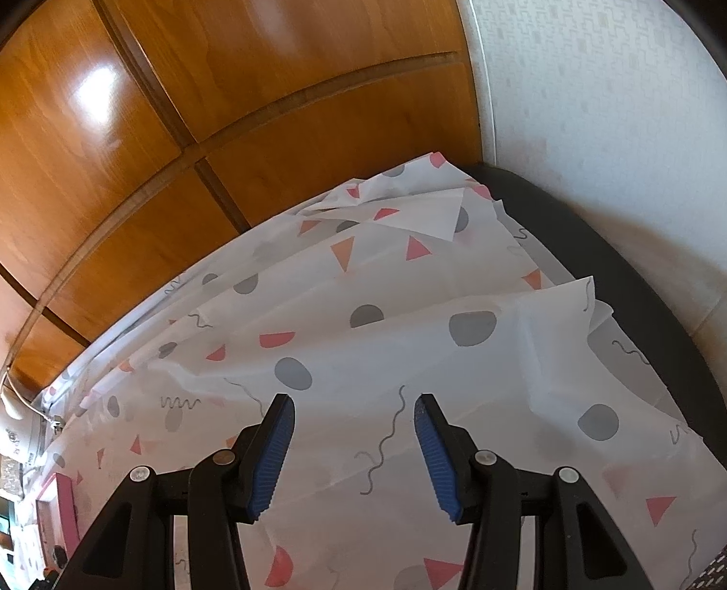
How far is the surface at column 433, row 527 from where the picture was taken? [meters] Format: JSON
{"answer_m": 0.142}
Of the patterned tablecloth at column 383, row 331 and the surface at column 108, row 364, which lies nearer to the camera? Format: JSON
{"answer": "patterned tablecloth at column 383, row 331"}
Judging from the image, how far is the patterned tablecloth at column 383, row 331 from the surface at column 202, row 443? [meters] Format: JSON
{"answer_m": 0.205}
Tell me which of the surface at column 315, row 434 and the surface at column 424, row 490 is more distant from the lens. Format: JSON
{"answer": "surface at column 315, row 434"}
Determine whether the surface at column 202, row 443 is positioned at a distance of less than 0.4 m from the camera. Format: JSON
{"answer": true}
Depth reading at the surface at column 434, row 198? [meters] Format: JSON
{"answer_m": 0.286}
So how far away from us is the surface at column 529, row 296 in this picture? [meters] Format: JSON
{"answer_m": 0.163}
The surface at column 529, row 296 and the surface at column 315, row 434: distance? [meters] Format: JSON
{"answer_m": 0.180}
